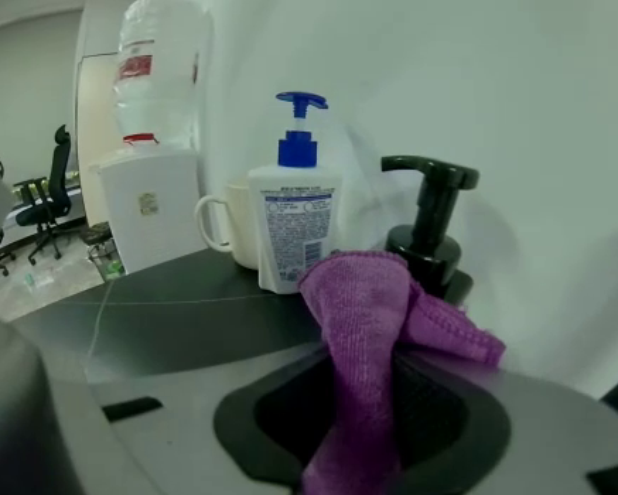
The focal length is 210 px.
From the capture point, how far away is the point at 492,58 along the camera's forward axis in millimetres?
67

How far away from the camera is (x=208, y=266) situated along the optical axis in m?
0.258

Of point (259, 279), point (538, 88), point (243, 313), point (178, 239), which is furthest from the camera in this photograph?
point (178, 239)

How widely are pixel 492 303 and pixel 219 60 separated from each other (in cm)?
64.1

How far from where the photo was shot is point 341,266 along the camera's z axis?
10.0cm

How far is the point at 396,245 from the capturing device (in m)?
0.113

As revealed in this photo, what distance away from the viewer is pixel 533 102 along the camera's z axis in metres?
0.059

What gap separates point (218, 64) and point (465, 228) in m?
0.595

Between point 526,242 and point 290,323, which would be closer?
point 526,242

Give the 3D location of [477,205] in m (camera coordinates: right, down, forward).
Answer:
(0.104, -0.026, 0.105)

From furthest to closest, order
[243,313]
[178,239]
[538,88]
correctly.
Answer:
1. [178,239]
2. [243,313]
3. [538,88]

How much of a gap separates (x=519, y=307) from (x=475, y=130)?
0.121m

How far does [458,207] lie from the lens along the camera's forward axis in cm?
11.5

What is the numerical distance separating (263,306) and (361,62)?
0.225 meters

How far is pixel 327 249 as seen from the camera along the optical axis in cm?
18.9

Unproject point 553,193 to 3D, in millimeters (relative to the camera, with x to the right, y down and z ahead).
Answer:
(129, -29, 65)

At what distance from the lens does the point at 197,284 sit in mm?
227

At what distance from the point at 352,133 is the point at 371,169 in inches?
1.47

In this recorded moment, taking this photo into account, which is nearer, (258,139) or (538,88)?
(538,88)

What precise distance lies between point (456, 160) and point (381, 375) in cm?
13.1

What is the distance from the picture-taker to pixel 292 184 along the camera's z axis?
0.511 feet

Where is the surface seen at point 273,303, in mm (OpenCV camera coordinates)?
(-33, 50, 194)
